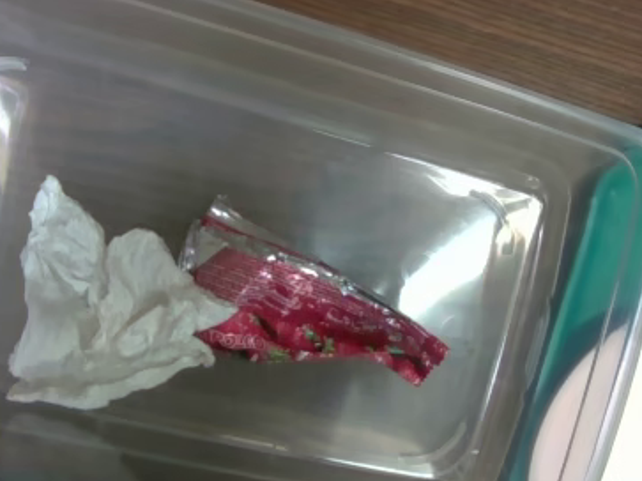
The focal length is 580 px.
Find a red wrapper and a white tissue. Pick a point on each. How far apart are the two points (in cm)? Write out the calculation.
Red wrapper: at (310, 317), depth: about 25.9 cm
White tissue: at (121, 308), depth: about 23.8 cm
Difference in the image plane: about 7.6 cm
Depth difference = 25.9 - 23.8 = 2.1 cm
Distance = sqrt(difference in the image plane^2 + depth difference^2) = sqrt(7.6^2 + 2.1^2) = 7.9 cm
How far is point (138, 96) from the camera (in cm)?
27.0
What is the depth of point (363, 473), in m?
0.307
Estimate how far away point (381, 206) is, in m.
0.291
